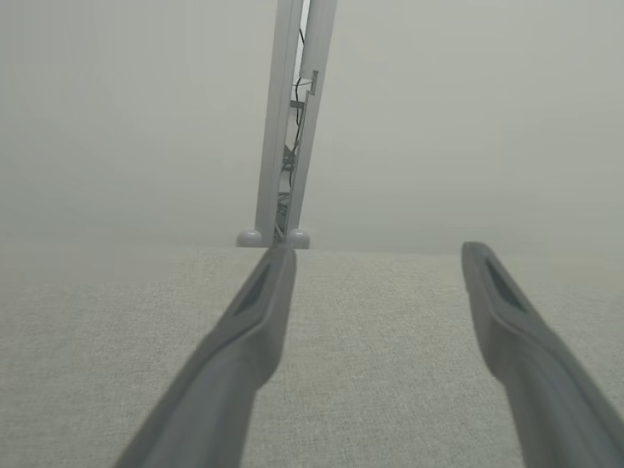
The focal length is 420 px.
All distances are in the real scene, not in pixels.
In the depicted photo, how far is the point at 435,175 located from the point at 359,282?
0.402 m

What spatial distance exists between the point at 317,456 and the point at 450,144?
57.7 cm

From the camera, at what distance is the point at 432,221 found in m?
0.736

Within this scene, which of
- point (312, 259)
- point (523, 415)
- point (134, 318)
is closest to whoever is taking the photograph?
point (523, 415)

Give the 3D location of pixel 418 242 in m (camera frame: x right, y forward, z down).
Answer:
(0.196, 0.754, 0.016)

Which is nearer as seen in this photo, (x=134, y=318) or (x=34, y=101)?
(x=134, y=318)

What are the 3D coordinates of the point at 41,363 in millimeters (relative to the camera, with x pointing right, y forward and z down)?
(-142, 245, 69)

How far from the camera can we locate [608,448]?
5.0 centimetres

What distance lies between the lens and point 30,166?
23.36 inches

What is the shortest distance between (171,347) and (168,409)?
209 millimetres

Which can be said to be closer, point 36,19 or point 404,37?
point 36,19

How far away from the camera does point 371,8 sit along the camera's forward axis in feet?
1.834

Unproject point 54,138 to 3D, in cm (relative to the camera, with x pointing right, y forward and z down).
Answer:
(-32.2, 58.0, -12.2)

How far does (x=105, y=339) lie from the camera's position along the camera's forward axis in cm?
26.6

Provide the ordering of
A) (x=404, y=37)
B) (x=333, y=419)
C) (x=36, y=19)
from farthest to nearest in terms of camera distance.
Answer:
1. (x=404, y=37)
2. (x=36, y=19)
3. (x=333, y=419)

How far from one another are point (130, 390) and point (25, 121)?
0.475 meters

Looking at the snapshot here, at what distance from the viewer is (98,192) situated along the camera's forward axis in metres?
0.623

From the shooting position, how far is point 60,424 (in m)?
0.213

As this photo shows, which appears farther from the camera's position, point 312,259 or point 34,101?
point 34,101

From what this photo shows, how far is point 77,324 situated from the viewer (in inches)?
10.89

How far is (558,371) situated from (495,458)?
0.190 m

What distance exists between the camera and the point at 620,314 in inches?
14.44

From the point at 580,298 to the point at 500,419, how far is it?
0.225 metres
